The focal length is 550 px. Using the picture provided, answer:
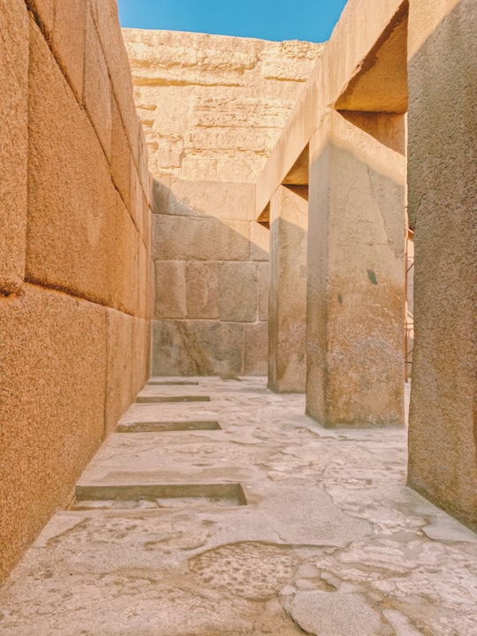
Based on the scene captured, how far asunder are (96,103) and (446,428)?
210cm

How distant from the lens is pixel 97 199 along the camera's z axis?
8.76 ft

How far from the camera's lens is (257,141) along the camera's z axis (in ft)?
31.0

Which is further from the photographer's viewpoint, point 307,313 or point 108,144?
point 307,313

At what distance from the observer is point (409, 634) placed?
1.16m

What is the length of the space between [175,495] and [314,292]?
6.99 feet

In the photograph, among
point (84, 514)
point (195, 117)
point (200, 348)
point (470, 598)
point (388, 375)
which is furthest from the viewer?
point (195, 117)

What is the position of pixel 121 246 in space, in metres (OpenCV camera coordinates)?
(-0.78, -0.47, 3.68)

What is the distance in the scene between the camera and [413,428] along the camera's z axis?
227 cm

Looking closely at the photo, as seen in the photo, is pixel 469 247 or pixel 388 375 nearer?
pixel 469 247

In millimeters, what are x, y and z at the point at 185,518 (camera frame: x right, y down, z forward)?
(-177, 674, 1859)

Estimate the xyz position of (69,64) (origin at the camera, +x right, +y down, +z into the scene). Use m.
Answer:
(-0.62, -0.92, 2.01)

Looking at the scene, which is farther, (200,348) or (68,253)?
(200,348)

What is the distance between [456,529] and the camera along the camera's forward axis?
70.8 inches

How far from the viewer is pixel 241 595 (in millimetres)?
1335

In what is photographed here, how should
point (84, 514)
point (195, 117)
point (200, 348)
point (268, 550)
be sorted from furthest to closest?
point (195, 117) > point (200, 348) > point (84, 514) > point (268, 550)

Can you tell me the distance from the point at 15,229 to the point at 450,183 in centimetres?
149

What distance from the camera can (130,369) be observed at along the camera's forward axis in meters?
4.34

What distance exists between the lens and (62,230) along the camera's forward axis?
1959mm

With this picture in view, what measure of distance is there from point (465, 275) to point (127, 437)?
2.12 meters

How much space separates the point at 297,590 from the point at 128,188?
10.8 ft

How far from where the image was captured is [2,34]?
4.20 ft

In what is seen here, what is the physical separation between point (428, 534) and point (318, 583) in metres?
0.54
